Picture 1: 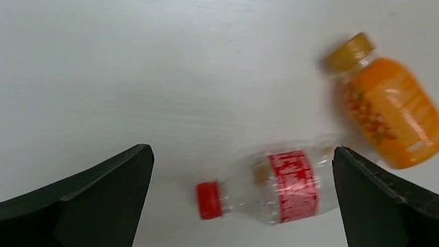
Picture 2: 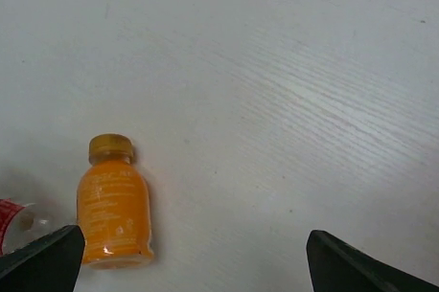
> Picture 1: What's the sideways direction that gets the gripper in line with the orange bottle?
right
